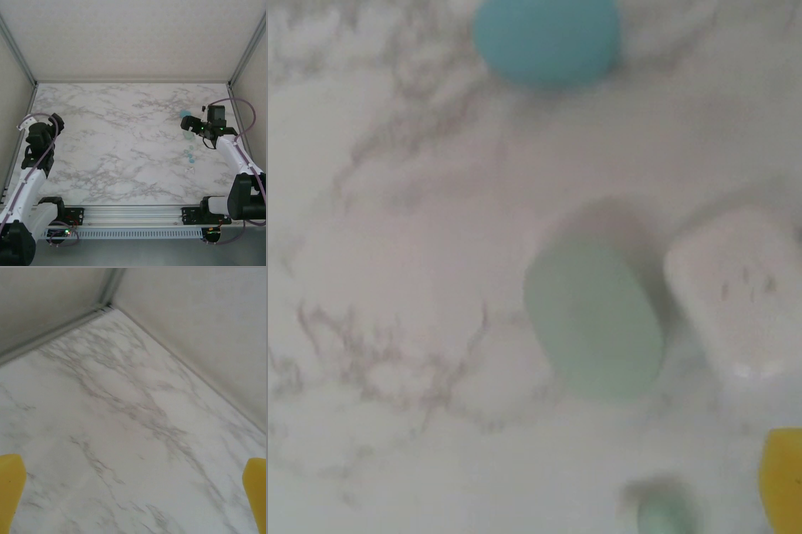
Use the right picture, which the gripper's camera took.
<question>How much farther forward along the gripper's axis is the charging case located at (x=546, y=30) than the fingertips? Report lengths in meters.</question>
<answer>About 0.164 meters.</answer>
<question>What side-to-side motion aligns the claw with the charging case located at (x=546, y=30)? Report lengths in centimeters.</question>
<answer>Right by 2.1 centimeters.</answer>
